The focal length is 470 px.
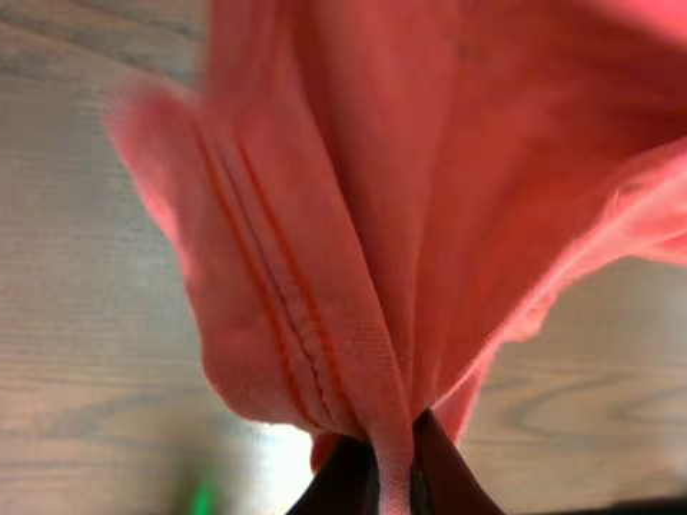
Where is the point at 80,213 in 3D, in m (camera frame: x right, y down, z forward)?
(-0.121, -0.020, 0.229)

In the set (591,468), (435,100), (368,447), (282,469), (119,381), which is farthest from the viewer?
(591,468)

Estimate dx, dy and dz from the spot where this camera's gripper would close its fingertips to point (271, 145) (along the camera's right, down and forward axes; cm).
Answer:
(-4.0, -8.2, 10.9)

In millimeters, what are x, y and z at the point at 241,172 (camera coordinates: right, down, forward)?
(-43, -37, 206)

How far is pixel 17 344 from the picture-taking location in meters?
0.270

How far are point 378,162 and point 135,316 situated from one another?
0.161 m

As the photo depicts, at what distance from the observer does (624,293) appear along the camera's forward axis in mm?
284

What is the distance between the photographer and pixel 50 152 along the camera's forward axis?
0.213 meters

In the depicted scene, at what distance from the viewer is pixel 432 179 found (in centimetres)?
21.1

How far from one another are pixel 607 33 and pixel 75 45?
0.727 feet

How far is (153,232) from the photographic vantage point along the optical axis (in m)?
0.237

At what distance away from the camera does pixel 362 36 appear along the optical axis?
0.186m

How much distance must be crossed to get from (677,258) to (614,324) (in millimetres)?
60

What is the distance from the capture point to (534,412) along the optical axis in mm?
347

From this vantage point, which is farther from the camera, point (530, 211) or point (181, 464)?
point (181, 464)

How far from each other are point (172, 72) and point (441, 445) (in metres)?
0.184

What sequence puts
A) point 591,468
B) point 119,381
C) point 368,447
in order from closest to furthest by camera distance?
point 368,447, point 119,381, point 591,468

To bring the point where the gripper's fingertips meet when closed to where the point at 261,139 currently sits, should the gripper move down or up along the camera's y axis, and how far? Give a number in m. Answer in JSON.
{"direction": "up", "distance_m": 0.085}

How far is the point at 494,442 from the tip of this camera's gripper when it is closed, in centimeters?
31.5

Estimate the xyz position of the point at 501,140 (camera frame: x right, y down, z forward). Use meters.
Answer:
(0.076, -0.056, 0.215)

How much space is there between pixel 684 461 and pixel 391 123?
1.491 ft

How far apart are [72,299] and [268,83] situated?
0.511 feet

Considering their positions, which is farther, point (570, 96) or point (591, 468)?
point (591, 468)

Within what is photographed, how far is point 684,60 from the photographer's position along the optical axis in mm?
202

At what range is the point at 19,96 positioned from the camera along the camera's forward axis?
0.199 metres

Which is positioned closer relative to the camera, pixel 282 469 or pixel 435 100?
pixel 435 100

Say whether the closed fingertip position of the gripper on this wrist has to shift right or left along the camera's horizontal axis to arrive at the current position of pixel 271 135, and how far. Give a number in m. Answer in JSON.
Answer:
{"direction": "left", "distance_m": 0.040}
